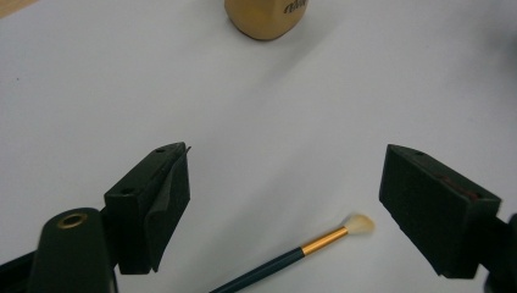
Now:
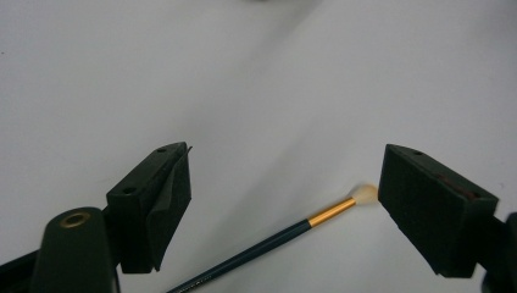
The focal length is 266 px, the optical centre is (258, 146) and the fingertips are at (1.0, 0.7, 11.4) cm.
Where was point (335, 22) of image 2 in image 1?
[332, 61]
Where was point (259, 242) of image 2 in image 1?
[250, 270]
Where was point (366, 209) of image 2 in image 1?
[358, 238]
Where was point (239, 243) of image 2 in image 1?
[231, 270]
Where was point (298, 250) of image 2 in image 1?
[292, 278]
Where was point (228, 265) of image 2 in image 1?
[221, 292]
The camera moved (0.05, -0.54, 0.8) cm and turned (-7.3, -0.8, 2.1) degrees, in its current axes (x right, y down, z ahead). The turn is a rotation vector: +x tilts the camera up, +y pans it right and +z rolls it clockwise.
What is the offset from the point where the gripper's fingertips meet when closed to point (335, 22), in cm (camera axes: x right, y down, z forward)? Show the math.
Match in image 1: (332, 61)
Lens distortion: small
With the camera's turn undone = (332, 61) rotated by (7.3, 0.8, -2.1) degrees = (336, 18)
Disparity in y = 18 - 22 = -4 px, too small to triangulate
Estimated depth ~ 23.4 cm
Right of the camera = (x - centre x) * depth / focal length = (335 - 258) * 23.4 / 266 = 6.8 cm
Down from the camera = (y - centre y) * depth / focal length = (22 - 146) * 23.4 / 266 = -10.9 cm
From the fingertips = (right, down, depth) - fingertips = (6.8, -10.9, 23.4) - (1.0, 0.7, 11.4) = (5.8, -11.6, 12.0) cm
If I closed now, would that point be between the fingertips? no
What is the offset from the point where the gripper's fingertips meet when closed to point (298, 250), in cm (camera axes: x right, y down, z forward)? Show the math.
Match in image 1: (292, 278)
Lens distortion: small
With the camera's turn undone = (292, 278) rotated by (7.3, 0.8, -2.1) degrees = (298, 237)
Disparity in y = 237 - 250 = -13 px
Pixels from centre = 237 - 146 = 91 px
Depth = (focal length * move down - pixels from centre * move ahead) / disparity = (266 * (-0.54) - 91 * 0.8) / (-13) = (-143.64 - 72.8) / (-13) = -216.44 / (-13) = 16.6 cm
Right of the camera = (x - centre x) * depth / focal length = (298 - 258) * 16.6 / 266 = 2.5 cm
Down from the camera = (y - centre y) * depth / focal length = (250 - 146) * 16.6 / 266 = 6.5 cm
From the fingertips = (right, down, depth) - fingertips = (2.5, 6.5, 16.6) - (1.0, 0.7, 11.4) = (1.5, 5.8, 5.2) cm
If I closed now, would that point be between the fingertips? no
